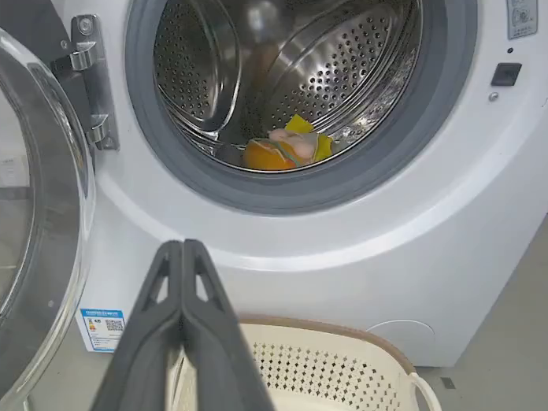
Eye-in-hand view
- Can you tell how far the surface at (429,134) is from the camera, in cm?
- Roughly 46.0 cm
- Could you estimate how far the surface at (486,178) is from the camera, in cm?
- Roughly 47.5 cm
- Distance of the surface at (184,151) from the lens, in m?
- Roughly 0.443 m
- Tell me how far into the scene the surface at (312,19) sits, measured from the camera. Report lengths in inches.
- Roughly 29.0 in
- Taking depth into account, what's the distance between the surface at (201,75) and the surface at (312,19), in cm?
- Roughly 22.5 cm
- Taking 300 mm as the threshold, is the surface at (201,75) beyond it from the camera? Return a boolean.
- True
